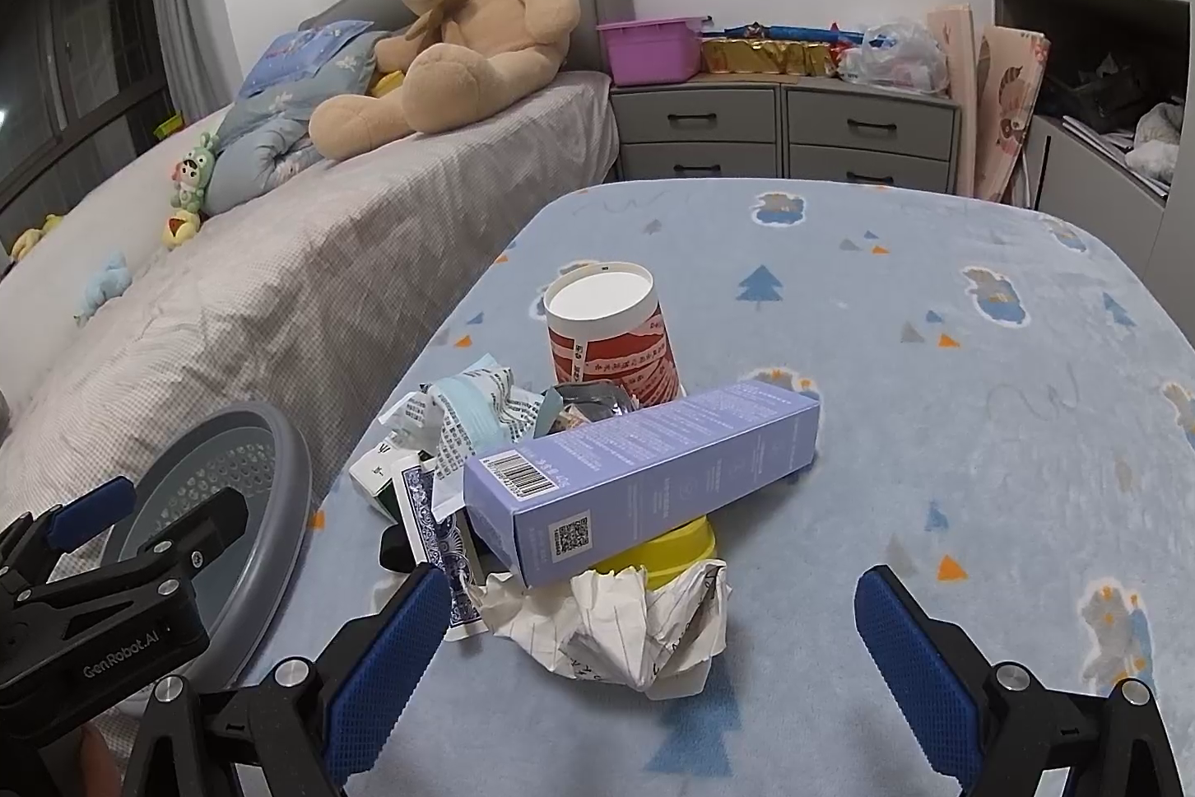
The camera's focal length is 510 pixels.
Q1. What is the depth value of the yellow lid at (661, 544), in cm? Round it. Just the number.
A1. 18

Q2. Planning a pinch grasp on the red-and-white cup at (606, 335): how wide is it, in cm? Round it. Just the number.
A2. 5

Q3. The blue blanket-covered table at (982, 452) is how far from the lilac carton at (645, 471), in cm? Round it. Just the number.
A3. 19

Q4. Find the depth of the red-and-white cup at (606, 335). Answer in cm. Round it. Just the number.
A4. 22

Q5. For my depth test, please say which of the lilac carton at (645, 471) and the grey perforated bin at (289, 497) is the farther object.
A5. grey perforated bin

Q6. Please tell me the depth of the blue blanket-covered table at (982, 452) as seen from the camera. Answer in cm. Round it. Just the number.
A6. 23

